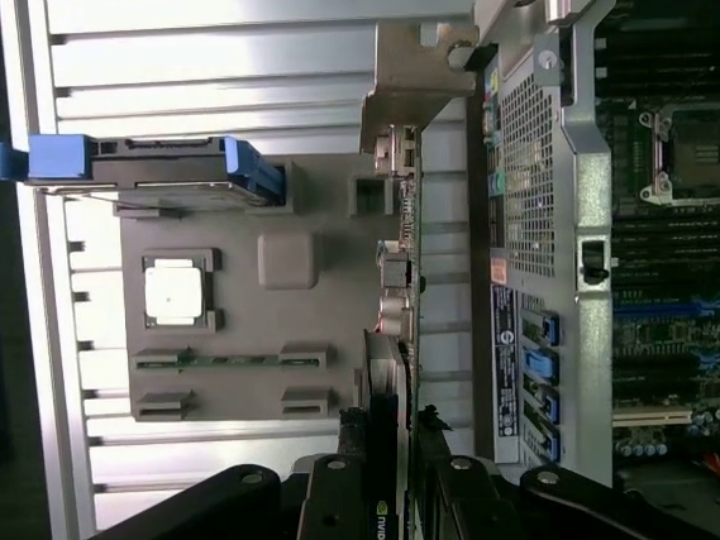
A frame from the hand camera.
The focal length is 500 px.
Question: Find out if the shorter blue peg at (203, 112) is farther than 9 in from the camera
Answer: I can't see the shorter blue peg here.

Question: Distance of pixel (491, 252) from the lens? Use a full sentence.
Answer: The distance from the camera to pixel (491, 252) is 14.7 in.

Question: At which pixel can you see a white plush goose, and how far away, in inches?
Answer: This image doesn't seem to have a white plush goose in it.

Question: From the camera's point of view, which is nearer: the gpu at (401, 268) or pixel (285, 301)? Use a full sentence.
Answer: The nearer to the camera, of the gpu at (401, 268) and pixel (285, 301), is the gpu at (401, 268).

